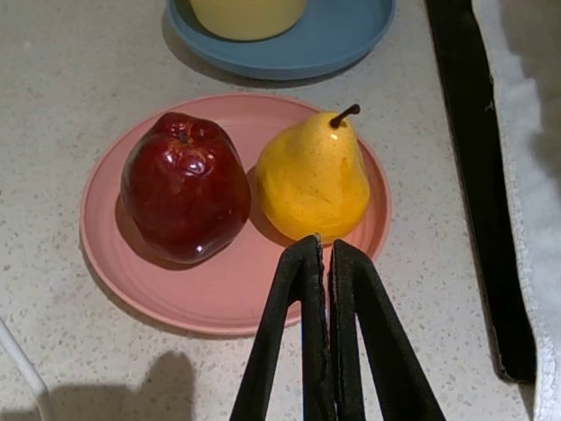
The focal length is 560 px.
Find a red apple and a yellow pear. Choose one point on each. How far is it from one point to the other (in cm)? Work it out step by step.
Red apple: pixel (184, 180), depth ≈ 29.7 cm
Yellow pear: pixel (310, 171), depth ≈ 31.4 cm
Difference in the image plane ≈ 6.8 cm
Depth difference = 31.4 − 29.7 = 1.7 cm
Straight-line distance = √(difference in the image plane² + depth difference²) = √(6.8² + 1.7²) = 7.0 cm
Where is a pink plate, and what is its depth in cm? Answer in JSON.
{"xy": [207, 296], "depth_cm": 34.4}
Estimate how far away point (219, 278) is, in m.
0.350
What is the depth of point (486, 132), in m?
0.434
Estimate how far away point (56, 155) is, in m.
0.418
